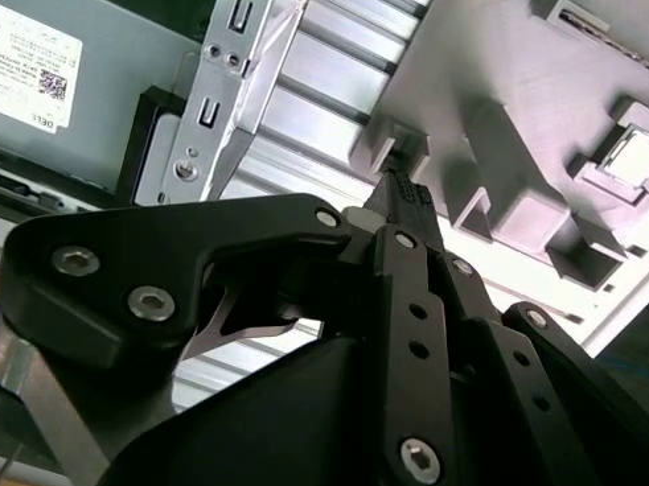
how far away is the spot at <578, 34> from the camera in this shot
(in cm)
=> Estimated at 31.4 cm.
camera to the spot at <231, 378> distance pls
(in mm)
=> 517 mm or so.
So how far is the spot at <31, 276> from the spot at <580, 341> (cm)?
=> It's about 47.7 cm.
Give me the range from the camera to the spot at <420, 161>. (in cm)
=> Estimated at 33.3 cm.
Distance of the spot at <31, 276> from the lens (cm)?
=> The camera is 7.3 cm from the spot at <31, 276>.
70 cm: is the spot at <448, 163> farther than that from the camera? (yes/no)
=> No.
